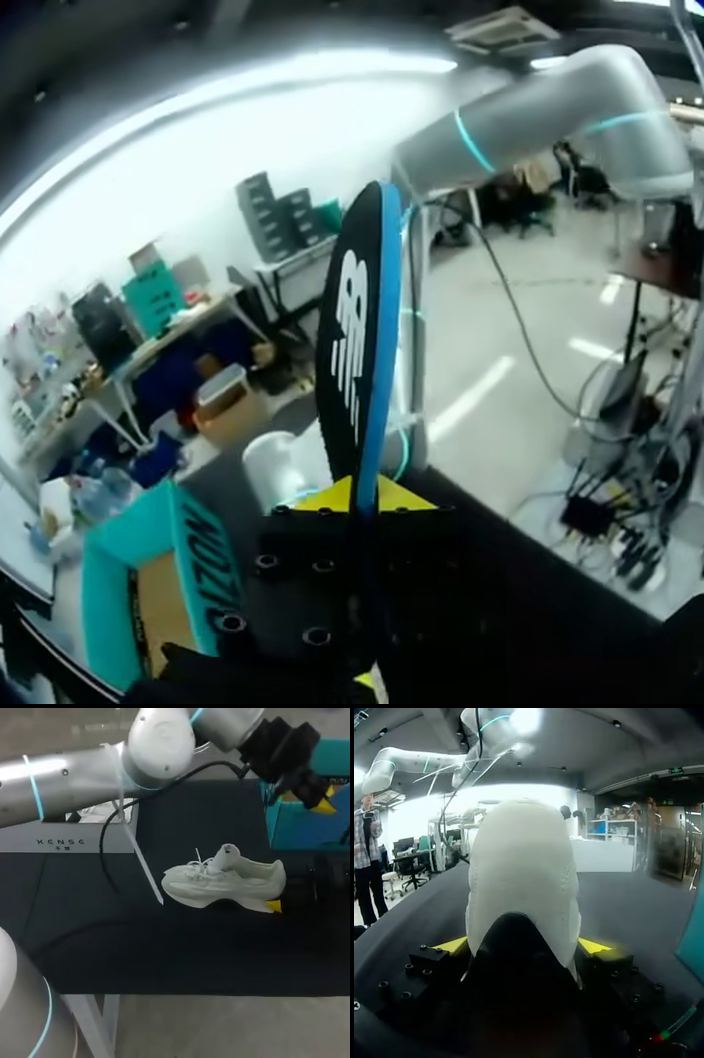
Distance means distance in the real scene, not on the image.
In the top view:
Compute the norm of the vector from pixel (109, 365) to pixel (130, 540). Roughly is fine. 2.0 m
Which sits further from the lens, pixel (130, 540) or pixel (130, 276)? pixel (130, 276)
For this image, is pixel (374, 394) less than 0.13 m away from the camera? yes
